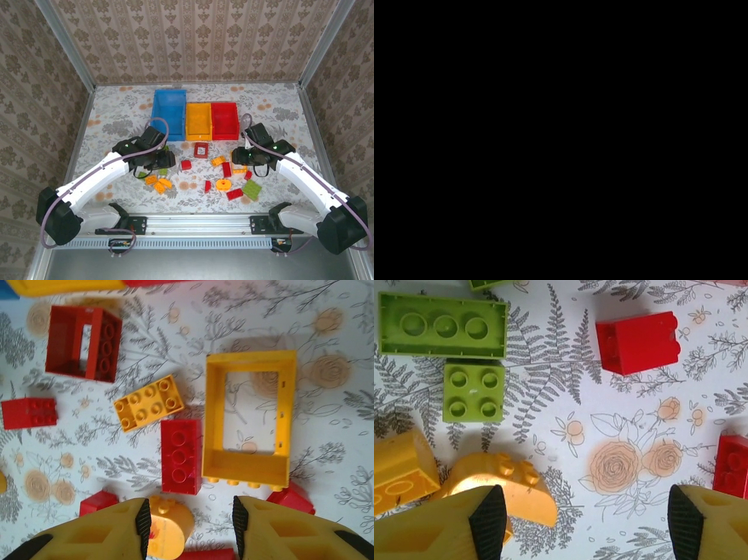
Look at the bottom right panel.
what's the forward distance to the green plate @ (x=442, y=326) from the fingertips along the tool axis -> About 102 mm along the axis.
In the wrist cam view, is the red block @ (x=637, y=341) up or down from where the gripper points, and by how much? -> Looks like 8 mm up.
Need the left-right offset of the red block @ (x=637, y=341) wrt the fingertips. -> It comes to 31 mm right.
